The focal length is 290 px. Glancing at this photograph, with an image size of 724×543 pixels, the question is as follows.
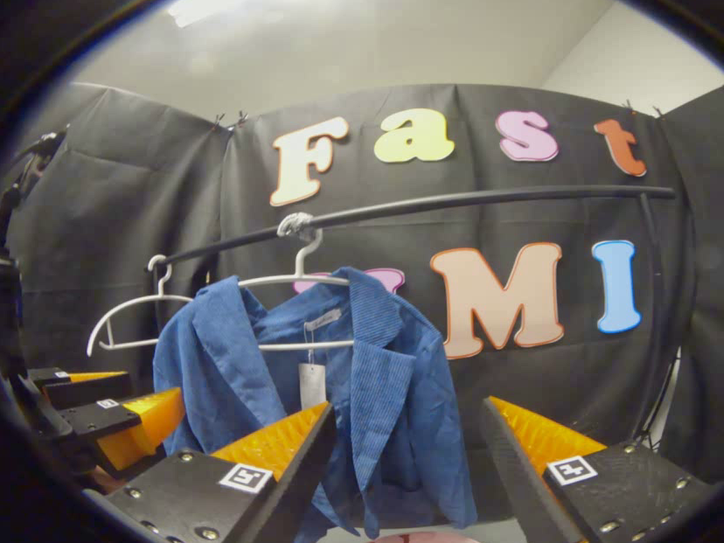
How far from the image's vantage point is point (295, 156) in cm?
84.1

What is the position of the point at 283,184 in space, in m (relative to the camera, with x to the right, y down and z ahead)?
(-0.257, -0.316, 0.828)

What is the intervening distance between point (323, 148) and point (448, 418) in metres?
0.89

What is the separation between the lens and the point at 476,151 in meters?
0.72

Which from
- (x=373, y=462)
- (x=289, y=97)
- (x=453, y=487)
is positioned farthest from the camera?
(x=289, y=97)

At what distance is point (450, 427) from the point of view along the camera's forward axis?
0.35 m

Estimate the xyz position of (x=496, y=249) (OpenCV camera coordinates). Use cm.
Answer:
(34.2, -6.8, 65.2)

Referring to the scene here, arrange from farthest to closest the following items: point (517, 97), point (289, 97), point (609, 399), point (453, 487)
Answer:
point (289, 97) > point (517, 97) > point (609, 399) > point (453, 487)

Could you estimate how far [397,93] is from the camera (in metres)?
0.83

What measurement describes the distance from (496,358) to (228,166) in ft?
3.72

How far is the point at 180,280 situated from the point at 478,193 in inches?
29.28

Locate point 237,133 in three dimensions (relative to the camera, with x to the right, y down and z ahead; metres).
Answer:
(-0.536, -0.645, 0.936)

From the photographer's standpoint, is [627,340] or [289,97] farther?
[289,97]

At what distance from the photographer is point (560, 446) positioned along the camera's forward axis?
2.62 inches

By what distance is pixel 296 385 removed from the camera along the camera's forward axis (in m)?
0.36

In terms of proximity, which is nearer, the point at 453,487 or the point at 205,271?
the point at 453,487

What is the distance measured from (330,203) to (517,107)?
2.538 feet

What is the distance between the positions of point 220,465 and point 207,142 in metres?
1.12

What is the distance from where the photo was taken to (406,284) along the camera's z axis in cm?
69.3

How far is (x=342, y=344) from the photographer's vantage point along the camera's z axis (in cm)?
35.0

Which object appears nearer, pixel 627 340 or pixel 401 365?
pixel 401 365

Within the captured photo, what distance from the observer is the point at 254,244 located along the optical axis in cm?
82.4

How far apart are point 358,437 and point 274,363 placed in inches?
6.19
